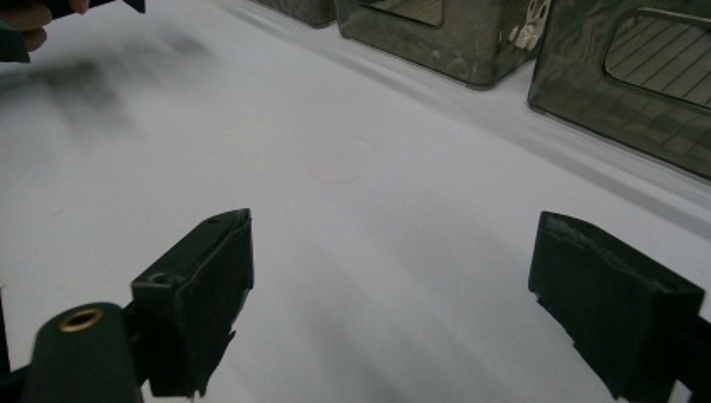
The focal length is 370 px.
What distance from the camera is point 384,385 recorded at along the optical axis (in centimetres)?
12.1

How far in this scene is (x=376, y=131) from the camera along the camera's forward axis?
0.699ft

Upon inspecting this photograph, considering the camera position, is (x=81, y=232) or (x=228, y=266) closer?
(x=228, y=266)

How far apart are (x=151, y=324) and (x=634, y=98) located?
0.656ft

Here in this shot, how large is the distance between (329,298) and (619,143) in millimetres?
160

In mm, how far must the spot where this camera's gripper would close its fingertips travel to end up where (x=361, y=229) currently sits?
55

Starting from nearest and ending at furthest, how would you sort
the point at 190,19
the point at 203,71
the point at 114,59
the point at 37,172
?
the point at 37,172
the point at 203,71
the point at 114,59
the point at 190,19

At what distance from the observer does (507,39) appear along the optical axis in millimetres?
208

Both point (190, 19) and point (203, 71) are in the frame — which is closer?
point (203, 71)

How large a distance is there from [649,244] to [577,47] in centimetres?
9.3

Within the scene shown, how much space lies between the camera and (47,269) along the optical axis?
176 mm

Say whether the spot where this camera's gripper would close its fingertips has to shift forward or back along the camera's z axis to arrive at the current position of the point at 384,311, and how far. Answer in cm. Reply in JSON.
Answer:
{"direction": "forward", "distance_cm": 2.6}

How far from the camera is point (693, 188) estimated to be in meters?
0.16

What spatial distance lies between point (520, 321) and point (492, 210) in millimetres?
52

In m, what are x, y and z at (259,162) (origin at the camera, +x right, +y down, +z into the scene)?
(-0.055, -0.023, 0.209)

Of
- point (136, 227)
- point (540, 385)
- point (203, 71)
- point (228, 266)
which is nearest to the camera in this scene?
point (228, 266)

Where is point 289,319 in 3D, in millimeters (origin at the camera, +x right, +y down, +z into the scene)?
(-26, 46, 142)

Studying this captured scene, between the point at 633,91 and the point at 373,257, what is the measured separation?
13.7 cm

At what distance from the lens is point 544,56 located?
0.18 metres

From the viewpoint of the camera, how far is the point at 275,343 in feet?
0.45

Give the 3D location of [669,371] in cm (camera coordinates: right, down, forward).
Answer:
(5.5, 3.0, 6.4)

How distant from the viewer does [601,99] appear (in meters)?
0.17

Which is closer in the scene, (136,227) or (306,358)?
(306,358)

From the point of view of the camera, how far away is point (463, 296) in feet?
0.45

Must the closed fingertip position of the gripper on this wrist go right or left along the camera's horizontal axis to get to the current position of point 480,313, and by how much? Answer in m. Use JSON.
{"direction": "right", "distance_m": 0.037}

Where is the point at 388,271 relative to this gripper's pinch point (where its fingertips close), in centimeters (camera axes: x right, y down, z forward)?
(0.5, 2.2, 3.8)

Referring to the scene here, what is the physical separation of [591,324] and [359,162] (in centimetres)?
13.9
